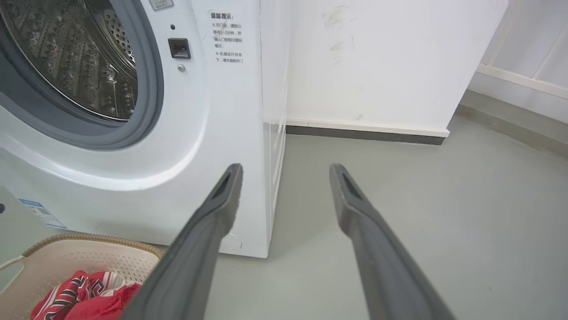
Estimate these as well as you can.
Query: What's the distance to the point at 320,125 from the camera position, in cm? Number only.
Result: 95.7
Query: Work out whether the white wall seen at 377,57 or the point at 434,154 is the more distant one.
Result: point at 434,154
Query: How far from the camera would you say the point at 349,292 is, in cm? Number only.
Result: 48.5
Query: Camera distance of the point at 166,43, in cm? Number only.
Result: 25.3
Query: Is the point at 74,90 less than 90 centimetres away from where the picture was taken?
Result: Yes.
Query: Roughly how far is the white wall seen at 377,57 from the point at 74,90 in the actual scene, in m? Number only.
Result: 0.868
